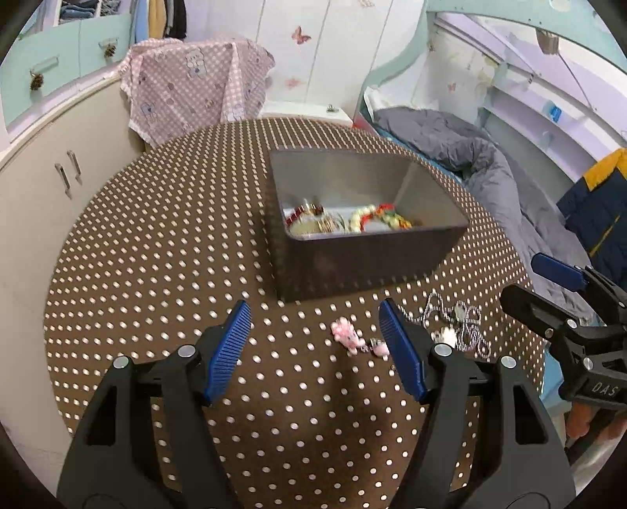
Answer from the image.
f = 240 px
Say which is more distant from the camera: the point at (x=209, y=414) or the point at (x=157, y=209). -> point at (x=157, y=209)
depth of the point at (x=129, y=186)
Give it in centimeters. Roughly is fine. Just the number. -> 21
Say which is nearer to the lens: the point at (x=243, y=266) or the point at (x=294, y=373). -> point at (x=294, y=373)
How far is the point at (x=243, y=266) to the point at (x=209, y=414)? Give it in centimeters. Roughly is fine. Just the number. -> 11
Compare the point at (x=252, y=271) with the point at (x=306, y=61): which one is closer to the camera? -> point at (x=252, y=271)
Determine the distance from the point at (x=294, y=373) to the point at (x=129, y=186). Give it in centimeters. Roughly is fine. Just the number. -> 26
what is distance between the point at (x=252, y=271) and the point at (x=157, y=209)
Give it in centimeters. Roughly is fine. Just the number. -> 12
